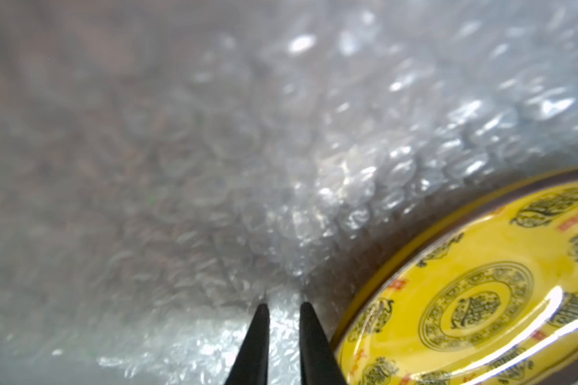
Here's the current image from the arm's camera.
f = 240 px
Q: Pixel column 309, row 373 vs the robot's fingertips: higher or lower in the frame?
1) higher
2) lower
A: 2) lower
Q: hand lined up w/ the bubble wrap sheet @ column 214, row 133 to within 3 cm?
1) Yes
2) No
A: 2) No
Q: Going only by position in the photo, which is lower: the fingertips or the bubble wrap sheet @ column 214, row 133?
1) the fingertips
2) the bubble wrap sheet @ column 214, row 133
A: 1) the fingertips
